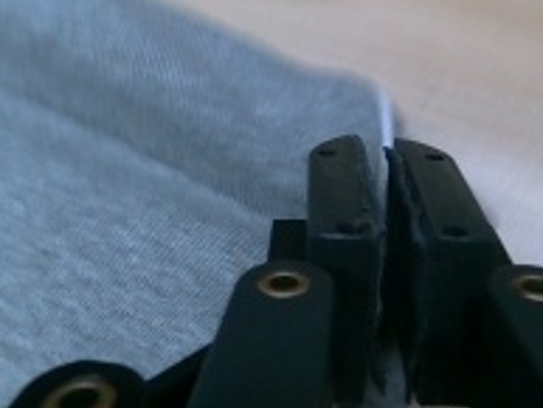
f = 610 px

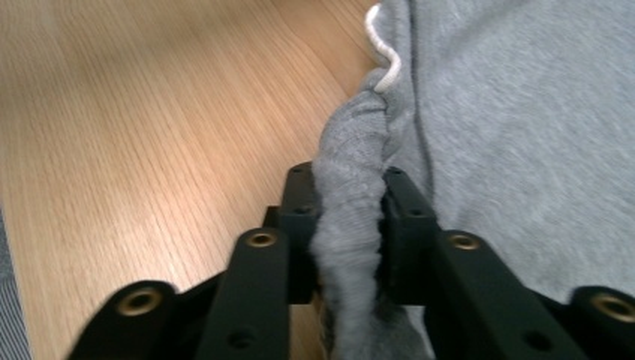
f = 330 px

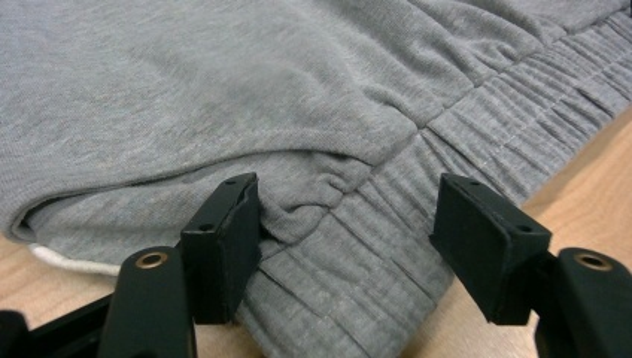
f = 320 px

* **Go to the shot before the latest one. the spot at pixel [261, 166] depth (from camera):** 12.1 cm
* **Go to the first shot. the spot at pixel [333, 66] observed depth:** 15.7 cm
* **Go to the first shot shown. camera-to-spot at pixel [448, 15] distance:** 15.8 cm
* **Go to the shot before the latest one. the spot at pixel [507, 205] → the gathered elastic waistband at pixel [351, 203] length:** 5.3 cm
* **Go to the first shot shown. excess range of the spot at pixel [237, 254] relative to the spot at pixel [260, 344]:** 3.3 cm
